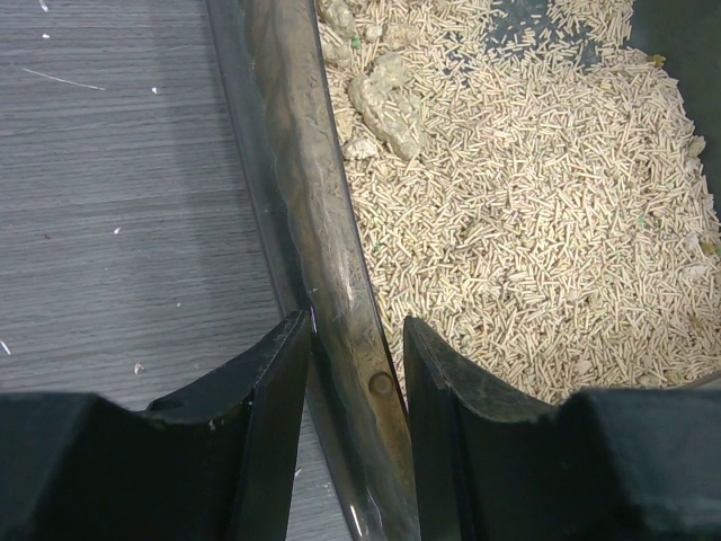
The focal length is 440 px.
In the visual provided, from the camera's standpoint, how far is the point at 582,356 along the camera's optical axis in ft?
0.727

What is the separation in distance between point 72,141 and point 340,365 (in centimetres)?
17.3

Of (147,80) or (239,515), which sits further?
(147,80)

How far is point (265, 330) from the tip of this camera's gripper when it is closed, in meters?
0.077

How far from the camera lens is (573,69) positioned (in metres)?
0.251

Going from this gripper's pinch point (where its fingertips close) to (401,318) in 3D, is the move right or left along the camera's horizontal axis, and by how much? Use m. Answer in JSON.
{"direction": "right", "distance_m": 0.021}

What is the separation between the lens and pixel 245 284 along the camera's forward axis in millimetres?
213

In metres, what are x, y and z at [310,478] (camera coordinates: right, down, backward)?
(-0.024, 0.098, -0.208)

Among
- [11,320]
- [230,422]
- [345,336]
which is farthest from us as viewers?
[11,320]

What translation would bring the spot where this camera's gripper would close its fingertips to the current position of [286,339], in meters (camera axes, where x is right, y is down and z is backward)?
(-0.017, 0.000, 0.035)

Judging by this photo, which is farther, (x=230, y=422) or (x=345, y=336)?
(x=345, y=336)

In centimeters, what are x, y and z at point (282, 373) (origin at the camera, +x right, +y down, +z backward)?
(-1.7, 2.2, -9.7)

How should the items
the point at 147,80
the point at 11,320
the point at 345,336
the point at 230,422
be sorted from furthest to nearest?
the point at 147,80 → the point at 11,320 → the point at 345,336 → the point at 230,422

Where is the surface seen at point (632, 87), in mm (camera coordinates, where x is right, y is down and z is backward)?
(156, -106, -249)

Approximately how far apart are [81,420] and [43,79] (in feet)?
0.787

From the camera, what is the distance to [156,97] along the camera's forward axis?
21.5cm

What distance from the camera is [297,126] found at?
0.136 m

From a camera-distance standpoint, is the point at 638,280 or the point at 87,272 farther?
the point at 638,280

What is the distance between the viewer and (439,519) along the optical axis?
8.2 cm

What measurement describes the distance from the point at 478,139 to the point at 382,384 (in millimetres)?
149

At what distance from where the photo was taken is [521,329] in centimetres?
21.6

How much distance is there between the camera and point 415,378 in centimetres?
11.2

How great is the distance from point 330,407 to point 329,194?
0.071 meters

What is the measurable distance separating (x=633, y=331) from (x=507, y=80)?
0.151 meters

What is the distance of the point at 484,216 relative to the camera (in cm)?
21.7

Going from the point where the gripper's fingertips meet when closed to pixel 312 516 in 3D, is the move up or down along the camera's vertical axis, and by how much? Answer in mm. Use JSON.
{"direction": "down", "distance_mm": 98}
